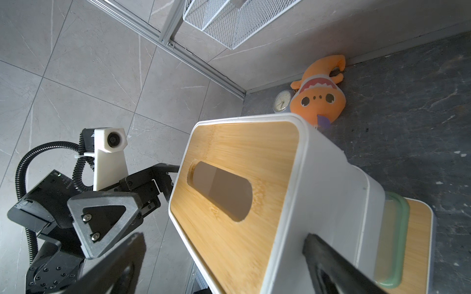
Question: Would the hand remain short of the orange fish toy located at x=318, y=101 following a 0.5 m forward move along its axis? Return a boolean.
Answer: False

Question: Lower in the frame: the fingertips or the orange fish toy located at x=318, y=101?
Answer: The fingertips.

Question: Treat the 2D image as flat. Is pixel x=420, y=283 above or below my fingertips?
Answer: Below.

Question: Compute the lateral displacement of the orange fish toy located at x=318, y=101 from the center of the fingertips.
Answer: 214 mm to the right.

